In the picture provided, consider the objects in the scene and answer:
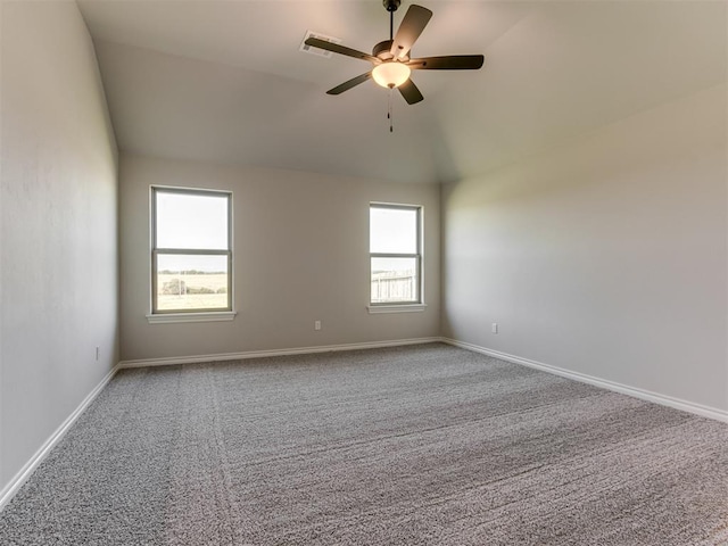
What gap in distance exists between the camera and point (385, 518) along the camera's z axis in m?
1.64

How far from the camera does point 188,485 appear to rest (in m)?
1.89

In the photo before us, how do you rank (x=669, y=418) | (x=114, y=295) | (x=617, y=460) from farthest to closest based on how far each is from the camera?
1. (x=114, y=295)
2. (x=669, y=418)
3. (x=617, y=460)

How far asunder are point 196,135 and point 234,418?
313cm

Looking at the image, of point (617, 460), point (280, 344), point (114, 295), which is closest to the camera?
point (617, 460)

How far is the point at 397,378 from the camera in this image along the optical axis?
3812 millimetres

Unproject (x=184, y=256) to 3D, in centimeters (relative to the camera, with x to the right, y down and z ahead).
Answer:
(-225, -21, 449)

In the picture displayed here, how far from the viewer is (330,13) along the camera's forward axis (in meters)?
2.79

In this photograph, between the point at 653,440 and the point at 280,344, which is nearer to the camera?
the point at 653,440

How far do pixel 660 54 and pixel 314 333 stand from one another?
450cm

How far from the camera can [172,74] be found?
338 centimetres

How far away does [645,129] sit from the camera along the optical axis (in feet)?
10.4

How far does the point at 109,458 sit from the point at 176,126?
3.29 metres

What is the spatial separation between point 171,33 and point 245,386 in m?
3.19

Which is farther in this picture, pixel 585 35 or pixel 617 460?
pixel 585 35

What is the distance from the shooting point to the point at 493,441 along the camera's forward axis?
93.4 inches

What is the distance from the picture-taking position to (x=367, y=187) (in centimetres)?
529

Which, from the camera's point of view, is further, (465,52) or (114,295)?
(114,295)

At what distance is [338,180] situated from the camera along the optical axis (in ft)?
16.8

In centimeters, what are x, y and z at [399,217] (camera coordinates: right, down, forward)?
(57, -88, 567)

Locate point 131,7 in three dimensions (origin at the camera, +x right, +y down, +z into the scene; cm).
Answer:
(-176, -201, 271)

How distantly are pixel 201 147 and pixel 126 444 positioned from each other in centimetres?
325

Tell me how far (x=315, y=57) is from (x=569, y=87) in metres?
2.33
